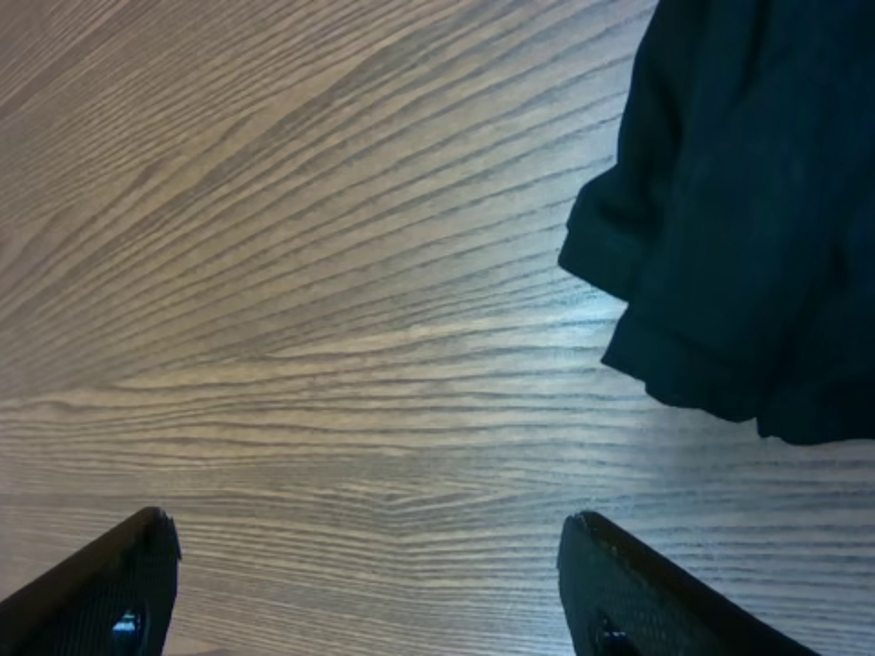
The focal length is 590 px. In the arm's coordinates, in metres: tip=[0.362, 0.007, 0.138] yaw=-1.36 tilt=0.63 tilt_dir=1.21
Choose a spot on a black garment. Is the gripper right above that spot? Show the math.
Black garment: pixel (762, 226)
Where the gripper would land: (575, 386)
Error right in the picture ≈ 0.054 m
Error up in the picture ≈ 0.057 m
Picture right, in the arm's axes = (cos(yaw), sin(yaw)) = (cos(-1.36), sin(-1.36)) = (0.209, -0.978)
Picture up, in the arm's axes = (-sin(yaw), cos(yaw)) = (0.978, 0.209)
Move = error right × picture right + error up × picture up = 0.054 × (0.209, -0.978) + 0.057 × (0.978, 0.209) = (0.067, -0.041) m
New position = tip + move = (0.362, 0.007) + (0.067, -0.041) = (0.429, -0.034) m
Distance to move = √(0.067² + (-0.041)²) = 0.079 m
Lined up (within 0.02 m)? 0.079 ≥ 0.02, so no
